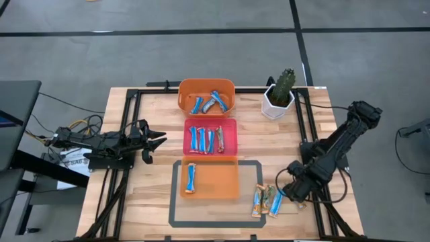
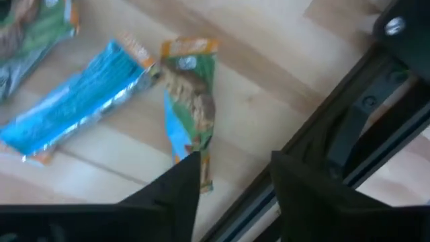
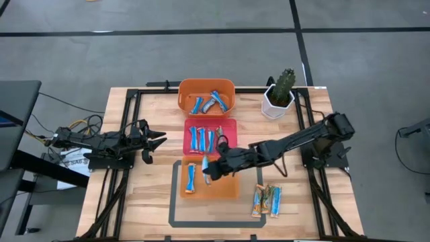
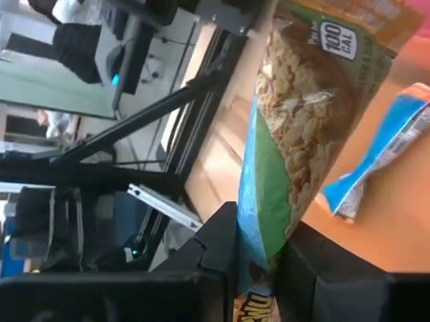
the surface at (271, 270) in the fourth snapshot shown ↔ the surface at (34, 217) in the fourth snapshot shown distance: 2045 mm
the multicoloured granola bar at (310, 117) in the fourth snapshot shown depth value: 69 mm
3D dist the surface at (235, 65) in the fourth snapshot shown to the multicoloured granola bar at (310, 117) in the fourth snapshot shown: 430 mm
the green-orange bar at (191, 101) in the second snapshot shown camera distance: 137 mm
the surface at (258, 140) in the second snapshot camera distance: 188 mm
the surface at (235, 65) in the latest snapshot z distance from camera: 474 mm
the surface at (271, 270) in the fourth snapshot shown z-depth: 79 mm
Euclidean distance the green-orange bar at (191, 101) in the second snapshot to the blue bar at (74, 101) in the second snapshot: 79 mm
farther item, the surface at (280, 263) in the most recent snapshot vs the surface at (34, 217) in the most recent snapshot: The surface at (34, 217) in the most recent snapshot
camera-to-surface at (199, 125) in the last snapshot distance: 520 mm
